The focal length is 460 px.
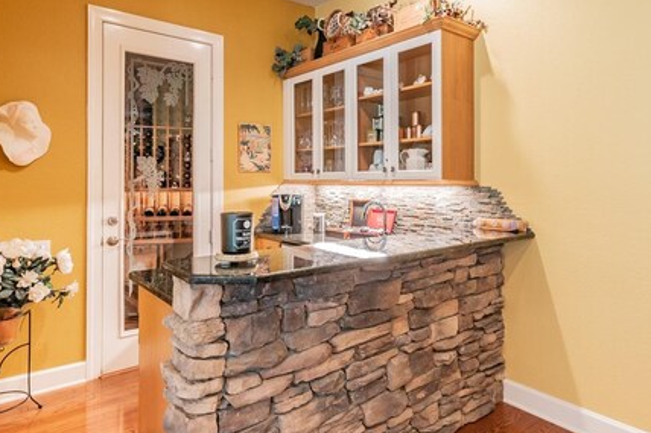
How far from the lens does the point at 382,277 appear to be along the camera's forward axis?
2.10 meters

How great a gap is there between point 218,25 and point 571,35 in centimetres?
267

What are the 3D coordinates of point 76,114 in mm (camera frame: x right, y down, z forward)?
(-1642, -692, 3157)

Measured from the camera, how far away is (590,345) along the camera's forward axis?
239 cm

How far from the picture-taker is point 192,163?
3661mm

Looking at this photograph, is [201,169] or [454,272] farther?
[201,169]

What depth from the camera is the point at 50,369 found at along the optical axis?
318 centimetres

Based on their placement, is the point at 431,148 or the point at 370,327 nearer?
the point at 370,327

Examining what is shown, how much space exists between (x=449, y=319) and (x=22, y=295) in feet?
7.61

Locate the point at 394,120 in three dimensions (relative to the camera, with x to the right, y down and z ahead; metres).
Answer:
(0.47, -0.65, 2.97)

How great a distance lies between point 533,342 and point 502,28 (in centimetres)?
192

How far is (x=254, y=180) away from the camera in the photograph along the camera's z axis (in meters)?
4.00

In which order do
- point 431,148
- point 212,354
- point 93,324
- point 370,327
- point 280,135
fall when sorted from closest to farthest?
1. point 212,354
2. point 370,327
3. point 431,148
4. point 93,324
5. point 280,135

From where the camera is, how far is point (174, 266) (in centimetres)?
178

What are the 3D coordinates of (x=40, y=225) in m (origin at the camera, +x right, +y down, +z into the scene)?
(-1.79, 0.04, 3.10)

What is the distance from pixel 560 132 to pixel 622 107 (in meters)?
0.34

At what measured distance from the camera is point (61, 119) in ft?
10.2

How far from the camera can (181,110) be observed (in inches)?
141

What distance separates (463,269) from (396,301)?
55cm

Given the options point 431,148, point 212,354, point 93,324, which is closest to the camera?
point 212,354

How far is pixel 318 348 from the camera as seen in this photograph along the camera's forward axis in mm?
1905

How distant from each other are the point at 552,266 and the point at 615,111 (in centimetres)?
91

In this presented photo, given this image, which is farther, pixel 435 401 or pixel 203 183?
pixel 203 183
